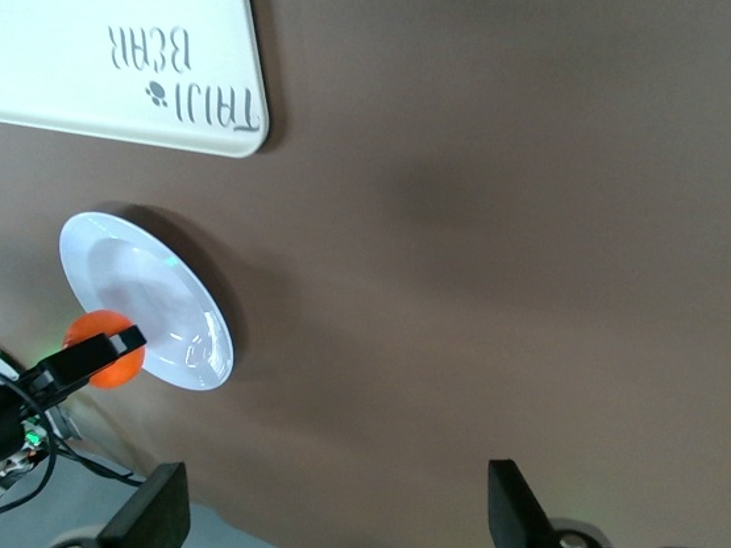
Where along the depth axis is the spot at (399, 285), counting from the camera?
around 39.1 cm
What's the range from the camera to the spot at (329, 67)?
around 32.0 cm
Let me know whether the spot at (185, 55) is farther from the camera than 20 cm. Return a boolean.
true
